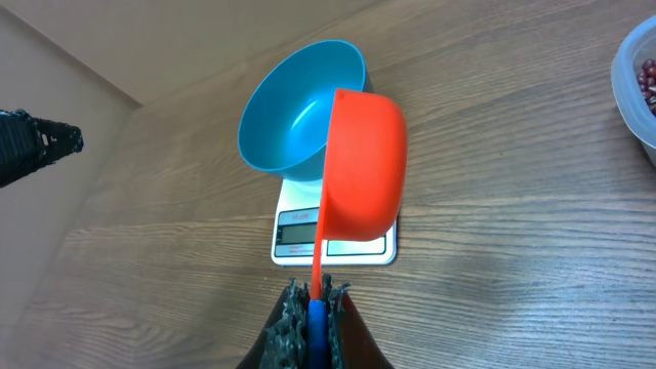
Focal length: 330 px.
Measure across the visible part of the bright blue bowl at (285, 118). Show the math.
Real size ≈ 16.6 cm
Opposite edges: (266, 171), (340, 40)
Apparent size = √((340 − 266)² + (171 − 40)²) = 150 px
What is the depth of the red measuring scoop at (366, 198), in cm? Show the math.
Real size ≈ 2.8 cm
Opposite edges: (321, 193), (400, 202)
Apparent size = √((400 − 321)² + (202 − 193)²) = 80 px
Distance from the camera = focal length × real size / apparent size = 330 × 2.8 / 80 = 11.5 cm
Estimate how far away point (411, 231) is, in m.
0.329
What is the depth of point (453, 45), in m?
0.411
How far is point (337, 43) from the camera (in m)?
0.356
